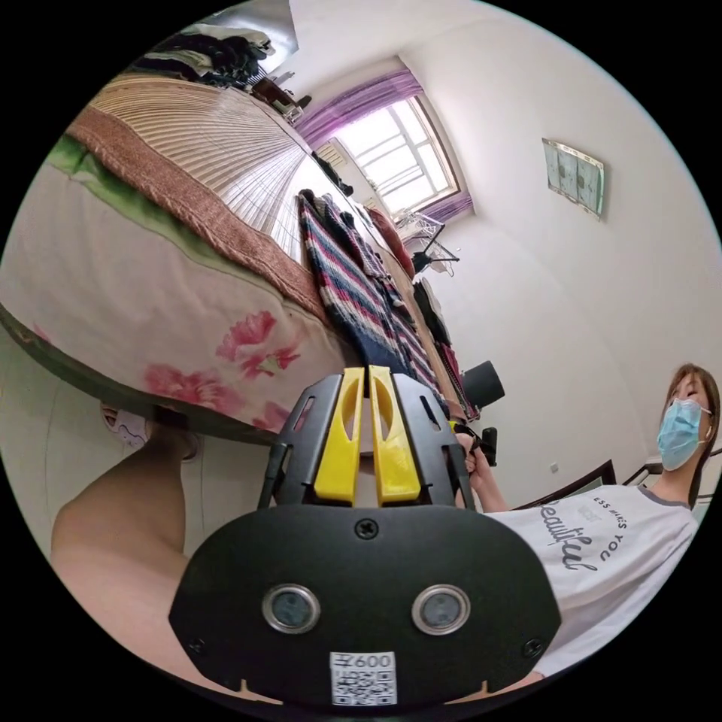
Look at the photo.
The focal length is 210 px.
Between pixel (435,198) and pixel (527,317), what's closest to the camera?
pixel (527,317)
If you measured from the camera, how much farther would pixel (507,455) be than pixel (255,252)? Use m.
2.68
From the camera, how far is pixel (517,459)? Use m.
2.74
distance camera pixel (514,478)
Use m.
2.67
Is it more than 2 metres from the camera to pixel (536,242)? (yes/no)
yes
